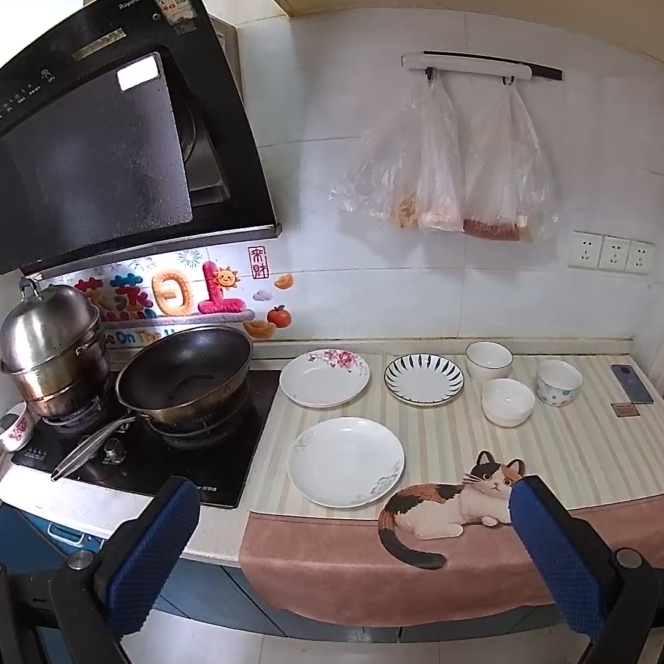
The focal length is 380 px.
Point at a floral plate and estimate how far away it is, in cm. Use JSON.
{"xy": [325, 377], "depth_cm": 87.0}
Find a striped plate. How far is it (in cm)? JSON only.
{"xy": [424, 379], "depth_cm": 83.5}
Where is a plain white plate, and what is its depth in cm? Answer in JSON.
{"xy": [345, 462], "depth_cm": 66.2}
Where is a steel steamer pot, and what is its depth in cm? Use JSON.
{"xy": [50, 343], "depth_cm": 60.6}
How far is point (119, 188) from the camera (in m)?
0.491
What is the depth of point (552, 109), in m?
0.531
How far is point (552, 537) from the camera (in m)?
0.084
